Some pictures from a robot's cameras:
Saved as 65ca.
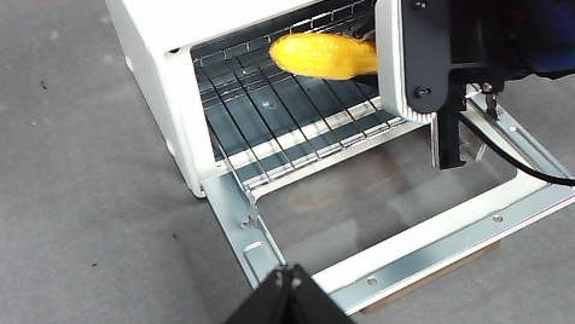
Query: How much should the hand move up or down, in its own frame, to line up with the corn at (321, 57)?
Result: Target offset 1.6 cm up.
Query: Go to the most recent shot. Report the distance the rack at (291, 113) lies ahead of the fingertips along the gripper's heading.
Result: 38.9 cm more.
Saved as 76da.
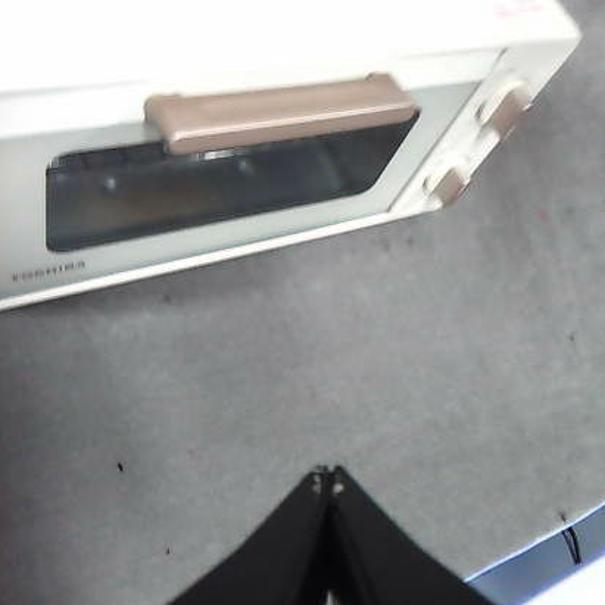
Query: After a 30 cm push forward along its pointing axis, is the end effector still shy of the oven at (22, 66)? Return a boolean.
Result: False
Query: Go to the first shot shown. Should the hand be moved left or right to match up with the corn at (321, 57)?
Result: Right, that's it.
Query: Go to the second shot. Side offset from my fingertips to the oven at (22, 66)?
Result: Looks like 11.7 cm left.
